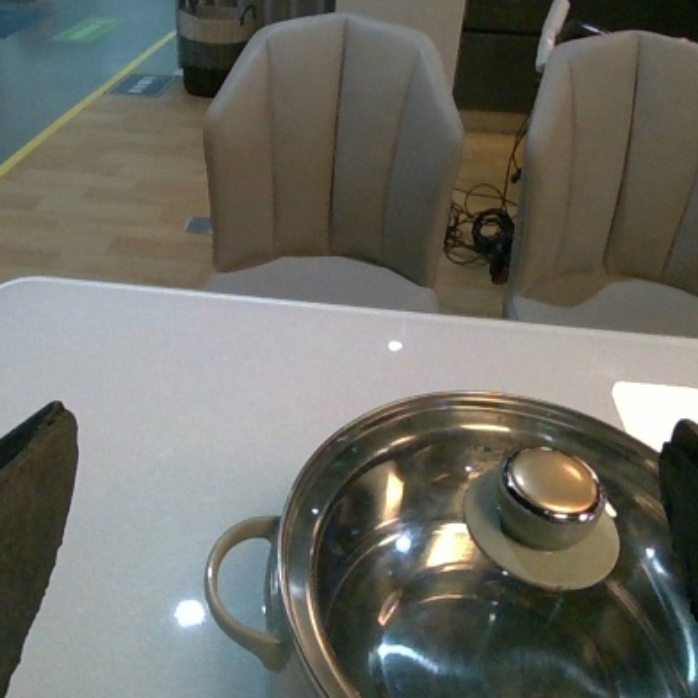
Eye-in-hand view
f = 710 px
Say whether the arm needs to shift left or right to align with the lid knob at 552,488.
right
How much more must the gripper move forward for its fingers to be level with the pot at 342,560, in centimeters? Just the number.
19.1
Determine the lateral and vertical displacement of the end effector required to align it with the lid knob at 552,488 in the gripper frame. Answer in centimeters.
right: 10.1, down: 16.2
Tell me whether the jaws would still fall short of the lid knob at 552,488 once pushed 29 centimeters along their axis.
No.
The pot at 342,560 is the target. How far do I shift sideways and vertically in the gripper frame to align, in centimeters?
right: 1.5, down: 26.6
